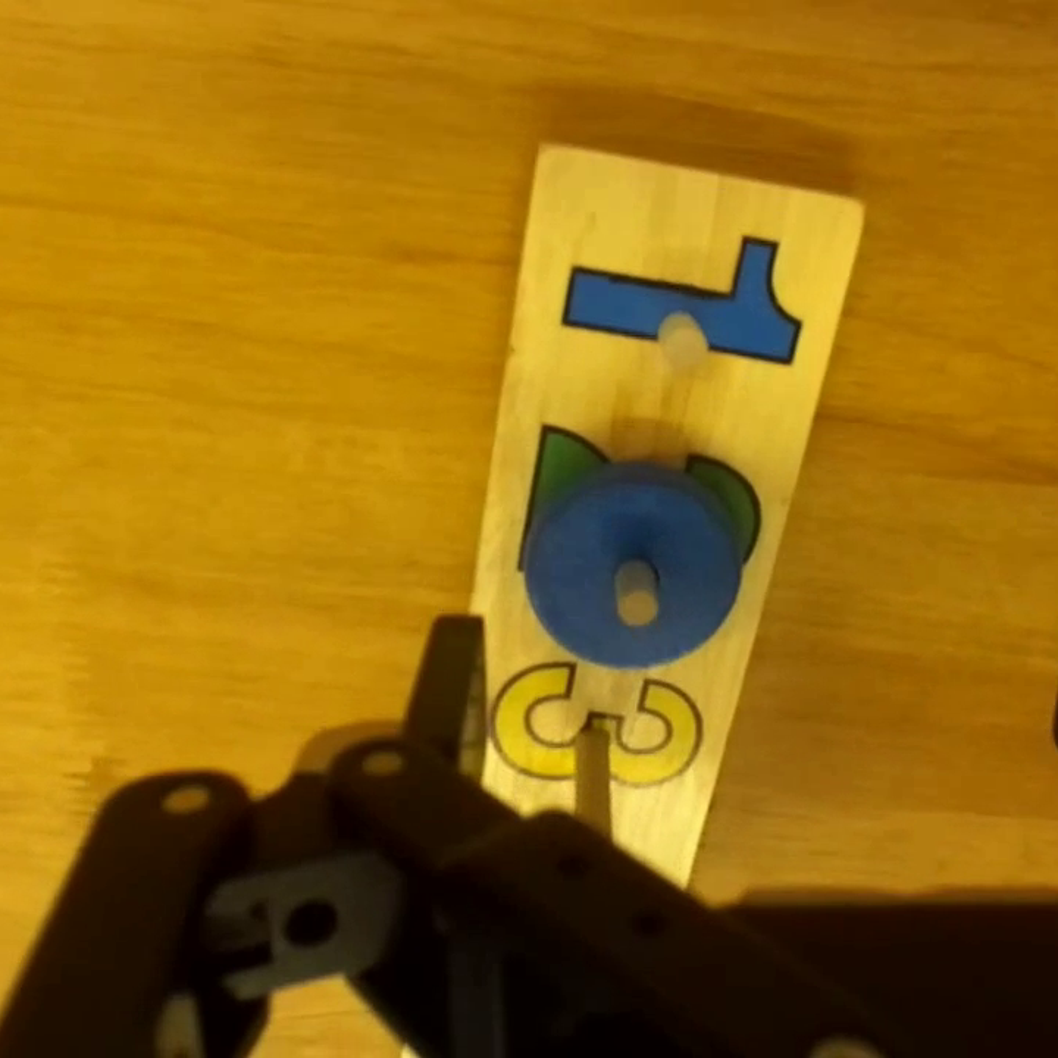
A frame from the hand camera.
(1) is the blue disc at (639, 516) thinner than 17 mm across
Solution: no
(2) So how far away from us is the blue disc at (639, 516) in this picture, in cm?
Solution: 18.6 cm
